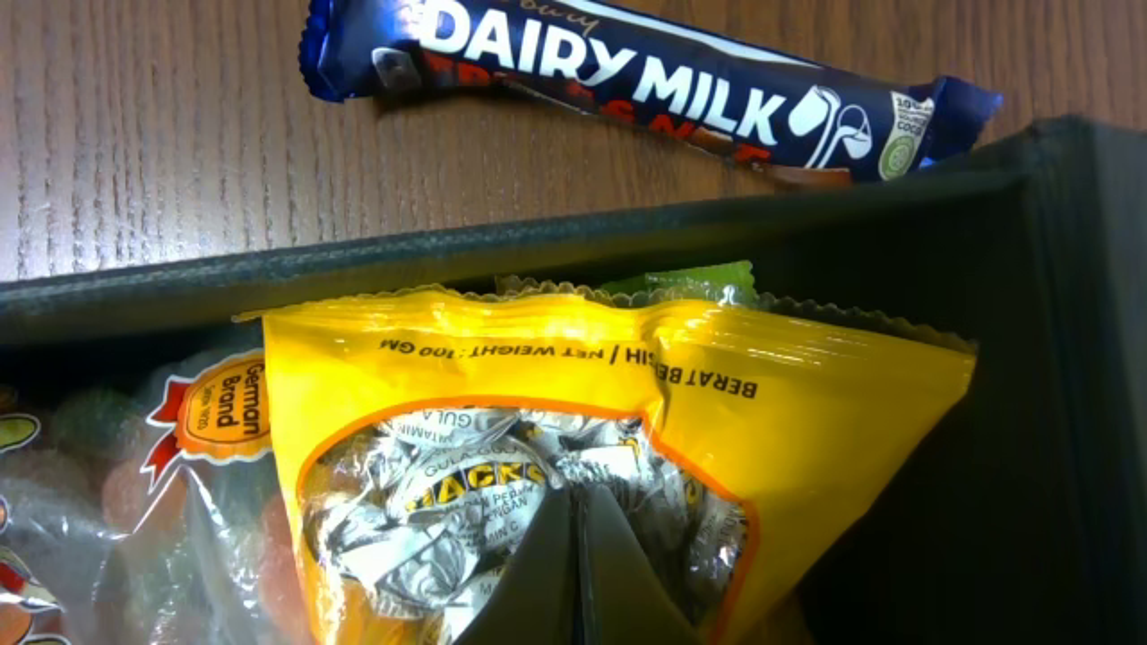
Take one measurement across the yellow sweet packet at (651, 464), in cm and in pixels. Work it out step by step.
True size ≈ 9.3 cm
Edges: (279, 466), (903, 463)
Size in the image = √((903 − 279)² + (466 − 463)²) = 624 px
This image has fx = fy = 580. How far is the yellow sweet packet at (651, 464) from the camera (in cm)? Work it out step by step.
Distance = focal length × true size ÷ size in the image = 580 × 9.3 ÷ 624 = 8.6 cm
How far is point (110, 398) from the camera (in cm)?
10.6
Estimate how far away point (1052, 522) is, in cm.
6.9
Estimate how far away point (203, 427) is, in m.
0.10
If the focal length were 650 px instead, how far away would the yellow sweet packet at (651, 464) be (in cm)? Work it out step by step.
Distance = focal length × true size ÷ size in the image = 650 × 9.3 ÷ 624 = 9.7 cm
